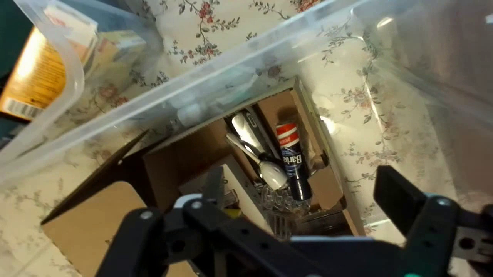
From this photo, how wide is the slim can?
[A] 0.031 m
[B] 0.052 m
Answer:
A
How much does the slim can measure along its longest side?
[A] 0.087 m
[B] 0.126 m
Answer:
B
How far from the orange carton at column 34, row 77 is the slim can at column 290, row 154?
[A] 0.332 m
[B] 0.638 m
[C] 0.173 m
[D] 1.224 m
Answer:
A
Which of the orange carton and the slim can is at the greater distance from the camera?
[A] the slim can
[B] the orange carton
Answer:
A
